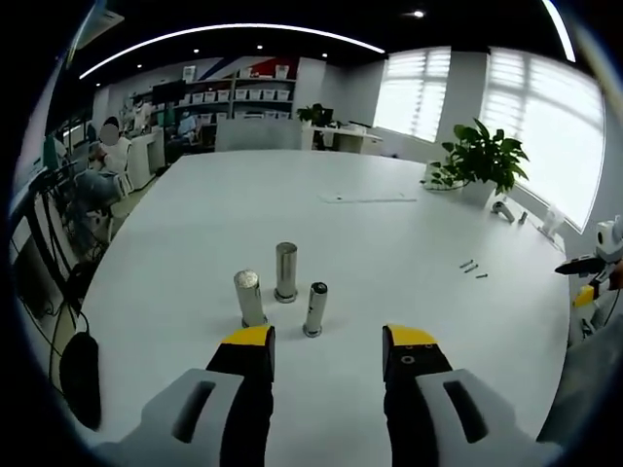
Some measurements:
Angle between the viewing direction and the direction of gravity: 57 degrees
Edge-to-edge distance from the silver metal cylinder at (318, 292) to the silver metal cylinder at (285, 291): 3 cm
